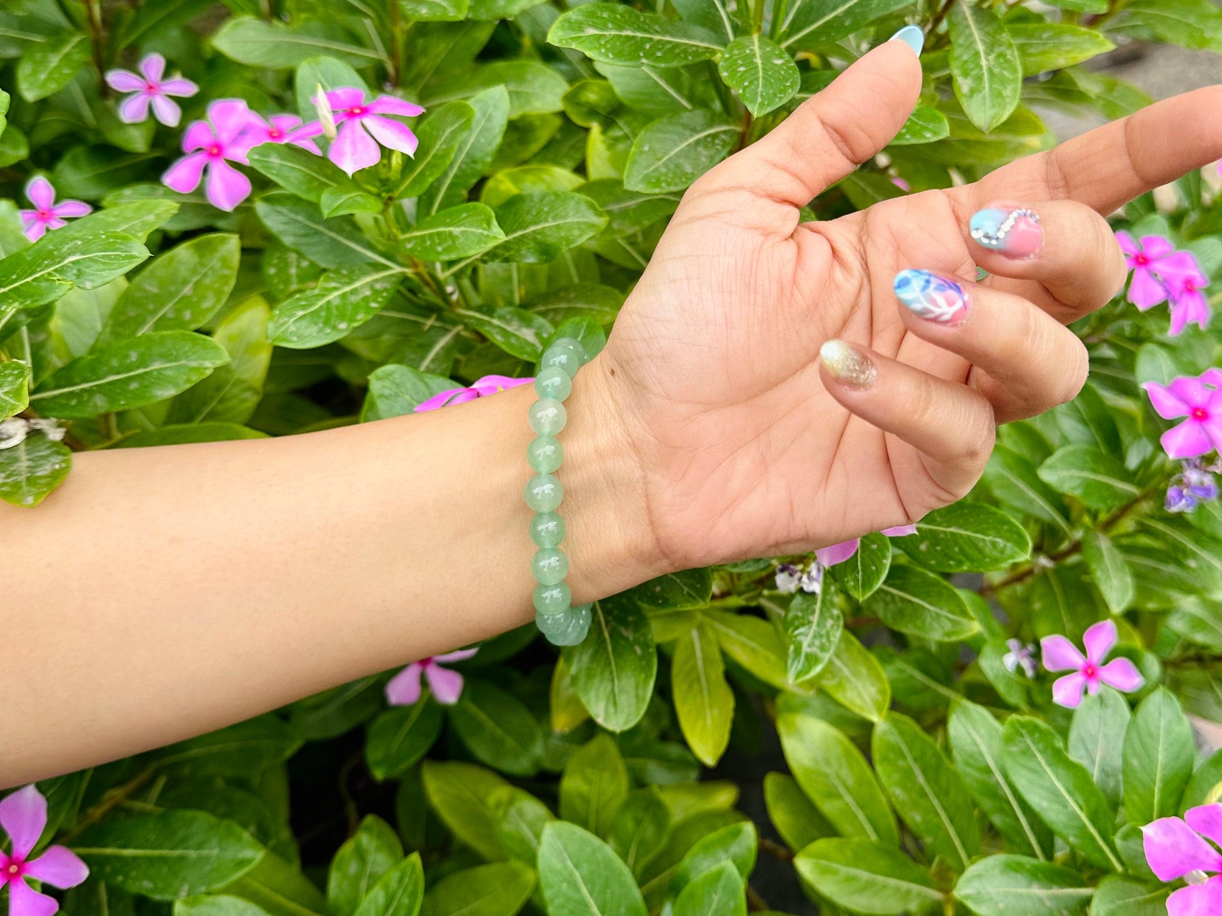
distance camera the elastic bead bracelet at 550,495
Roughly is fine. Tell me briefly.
Somewhere near 328 mm.
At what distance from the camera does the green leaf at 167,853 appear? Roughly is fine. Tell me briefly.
Its depth is about 351 mm.
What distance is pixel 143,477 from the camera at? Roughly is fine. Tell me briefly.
That's 320 mm.
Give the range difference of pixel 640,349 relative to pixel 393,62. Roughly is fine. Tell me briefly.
My estimate is -87 mm.
